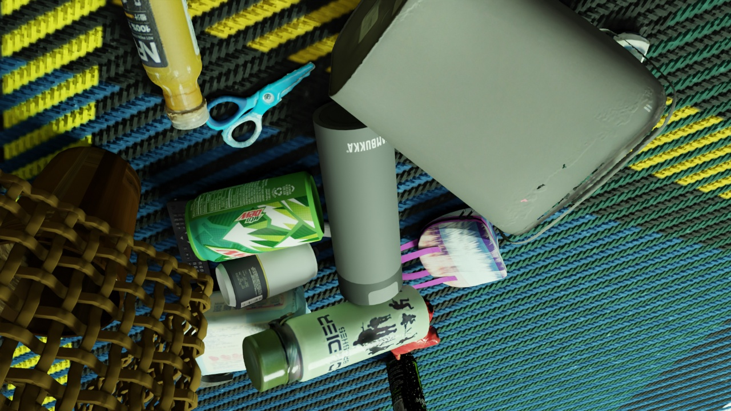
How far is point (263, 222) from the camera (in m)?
0.568
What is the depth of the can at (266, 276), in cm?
65.9
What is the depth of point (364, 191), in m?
0.563
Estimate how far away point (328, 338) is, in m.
0.611
